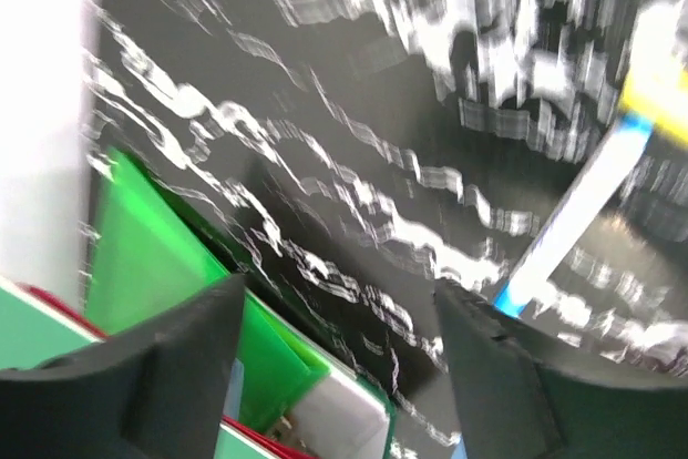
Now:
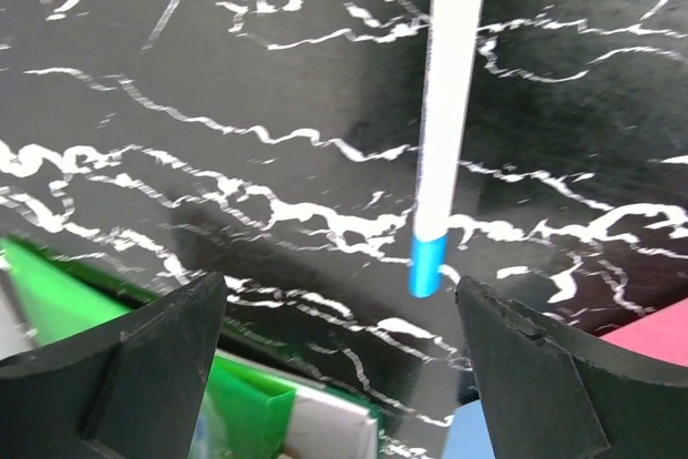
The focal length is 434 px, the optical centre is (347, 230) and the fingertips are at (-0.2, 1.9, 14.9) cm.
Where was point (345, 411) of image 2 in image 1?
[365, 403]
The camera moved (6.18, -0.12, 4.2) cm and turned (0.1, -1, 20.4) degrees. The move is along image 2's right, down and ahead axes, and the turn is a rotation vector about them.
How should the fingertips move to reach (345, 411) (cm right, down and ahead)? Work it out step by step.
In image 1: (365, 403)
Lens distortion: small
Corrected for the turn = (365, 403) rotated by (-0.1, 1, -20.4) degrees = (432, 386)
Disparity in x = 432 - 345 = 87 px
Pixels from centre = 432 - 347 = 85 px
Depth = (focal length * move right - pixels from centre * move ahead) / disparity = (434 * 6.18 - 85 * 4.2) / 87 = (2682.12 - 357) / 87 = 2325.12 / 87 = 26.7 cm
Right of the camera = (x - centre x) * depth / focal length = (345 - 347) * 26.7 / 434 = -0.1 cm
Down from the camera = (y - centre y) * depth / focal length = (411 - 230) * 26.7 / 434 = 11.1 cm
From the fingertips = (right, down, depth) - fingertips = (-0.1, 11.1, 26.7) - (-0.2, 1.9, 14.9) = (0.1, 9.2, 11.8) cm
Would the fingertips close on that exact spot? no
